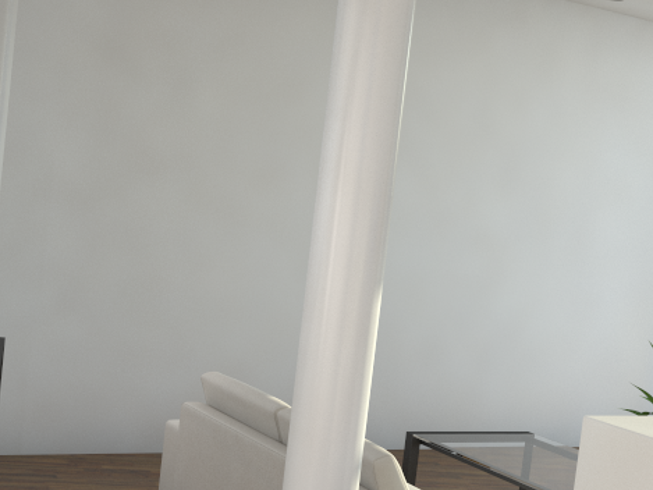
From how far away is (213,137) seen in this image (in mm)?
5594

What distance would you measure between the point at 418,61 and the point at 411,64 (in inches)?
1.7

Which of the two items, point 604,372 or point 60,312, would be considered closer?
point 60,312

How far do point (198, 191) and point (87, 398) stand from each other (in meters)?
1.03

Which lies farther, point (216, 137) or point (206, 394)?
point (216, 137)

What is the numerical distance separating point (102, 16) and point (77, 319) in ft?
4.22

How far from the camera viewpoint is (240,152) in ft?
18.6

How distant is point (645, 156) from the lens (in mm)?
6854

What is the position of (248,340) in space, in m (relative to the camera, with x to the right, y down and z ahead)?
(-0.36, 0.44, 5.77)

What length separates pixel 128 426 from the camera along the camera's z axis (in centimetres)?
553

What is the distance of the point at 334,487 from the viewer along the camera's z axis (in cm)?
234

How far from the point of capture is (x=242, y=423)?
4205mm

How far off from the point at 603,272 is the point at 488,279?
0.80 m

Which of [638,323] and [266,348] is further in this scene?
[638,323]

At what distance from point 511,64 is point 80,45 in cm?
225

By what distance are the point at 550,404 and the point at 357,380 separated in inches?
179

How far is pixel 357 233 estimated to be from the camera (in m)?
2.32

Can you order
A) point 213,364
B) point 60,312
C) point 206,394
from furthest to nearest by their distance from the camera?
1. point 213,364
2. point 60,312
3. point 206,394

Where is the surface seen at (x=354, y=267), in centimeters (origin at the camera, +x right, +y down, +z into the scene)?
(5, 4, 232)

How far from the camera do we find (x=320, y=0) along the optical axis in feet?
19.0

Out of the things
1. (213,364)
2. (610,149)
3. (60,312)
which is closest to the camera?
(60,312)

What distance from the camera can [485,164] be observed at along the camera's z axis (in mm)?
6329

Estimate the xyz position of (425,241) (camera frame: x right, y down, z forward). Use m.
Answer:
(0.50, -0.02, 6.19)
